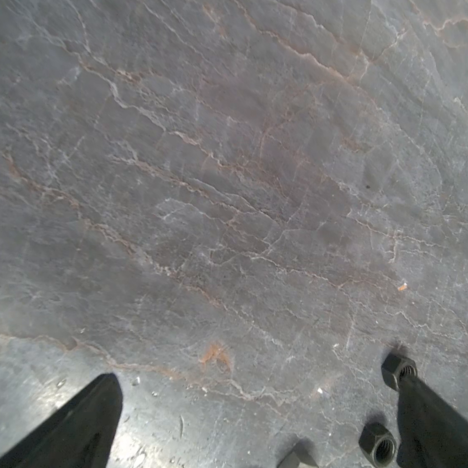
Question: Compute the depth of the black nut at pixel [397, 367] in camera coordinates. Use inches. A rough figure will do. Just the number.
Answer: 7

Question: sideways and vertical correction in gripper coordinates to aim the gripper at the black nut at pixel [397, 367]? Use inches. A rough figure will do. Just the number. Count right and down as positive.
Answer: (+4, +3)

